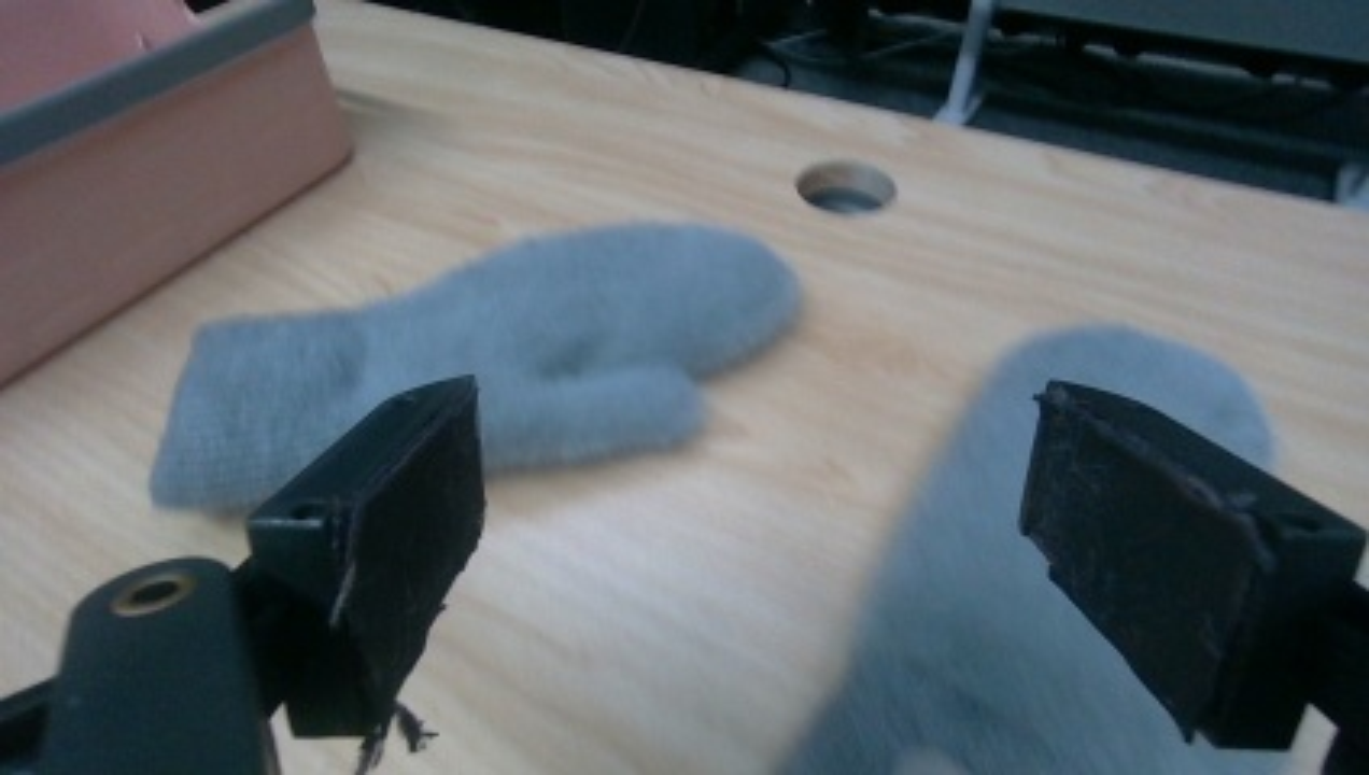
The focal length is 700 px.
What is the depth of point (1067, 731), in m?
0.164
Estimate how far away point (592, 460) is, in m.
0.247
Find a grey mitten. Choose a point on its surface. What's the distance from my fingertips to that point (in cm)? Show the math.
Where the fingertips would meet: at (738, 427), depth ≈ 11.2 cm
Grey mitten: at (595, 314), depth ≈ 25.9 cm
Forward = object depth - fingertip depth = 25.9 - 11.2 = 14.7 cm
Right of the fingertips ≈ -4.1 cm
Down from the fingertips ≈ -3.3 cm
Straight-line distance = sqrt(forward^2 + right^2 + down^2) = sqrt(14.7^2 + (-4.1)^2 + (-3.3)^2) = 15.6 cm
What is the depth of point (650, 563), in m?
0.219
